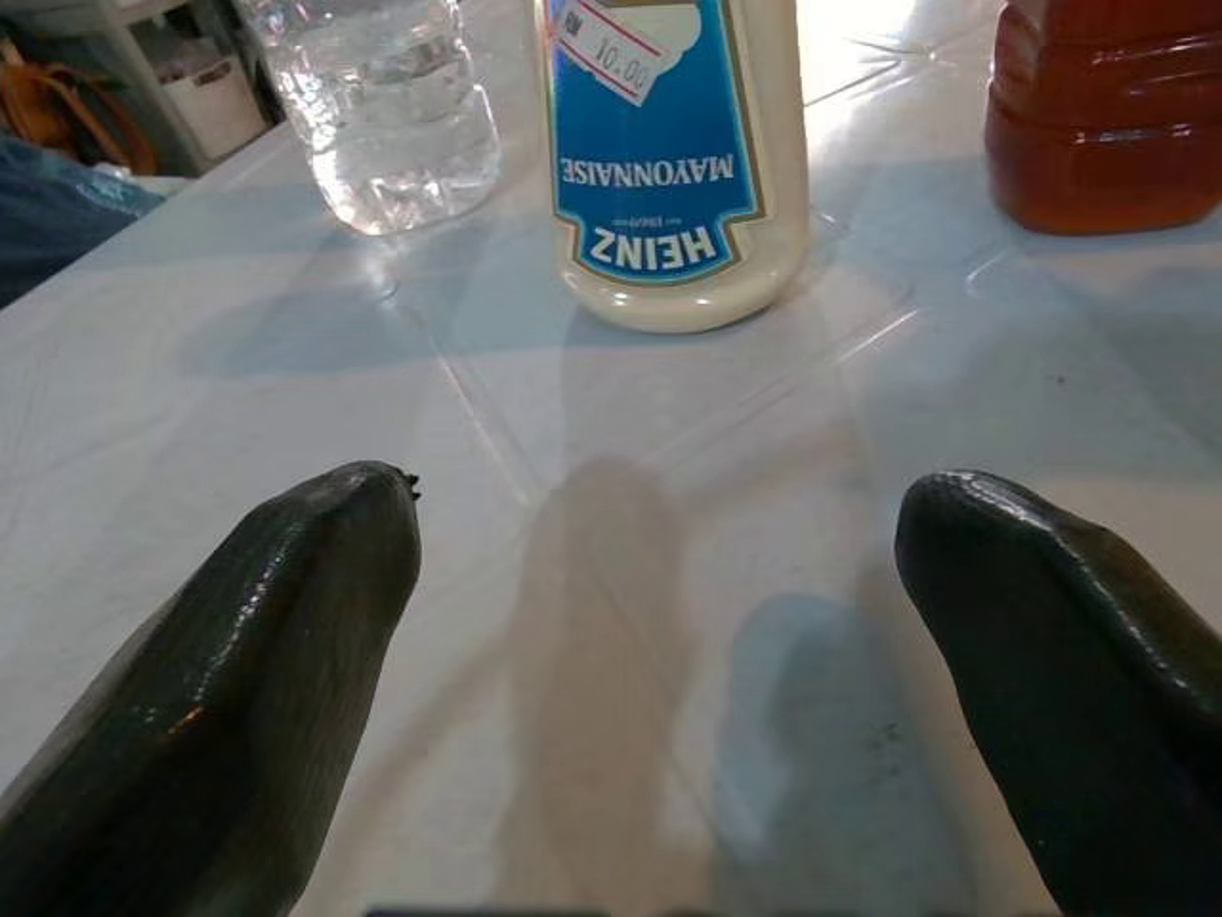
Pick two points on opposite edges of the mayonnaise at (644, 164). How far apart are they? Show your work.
Actual span: about 5.2 cm
Edges: (551, 171), (804, 153)
Span in pixels = sqrt((804 - 551)^2 + (171 - 153)^2) = 254 px
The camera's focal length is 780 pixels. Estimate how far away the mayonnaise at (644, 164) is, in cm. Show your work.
Distance = focal length * actual span / span in pixels = 780 * 5.2 / 254 = 16.0 cm
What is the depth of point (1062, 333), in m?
0.16
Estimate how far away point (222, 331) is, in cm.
22.8
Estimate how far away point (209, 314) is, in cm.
23.8
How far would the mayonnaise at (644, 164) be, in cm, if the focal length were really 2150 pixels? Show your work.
Distance = focal length * actual span / span in pixels = 2150 * 5.2 / 254 = 44.0 cm
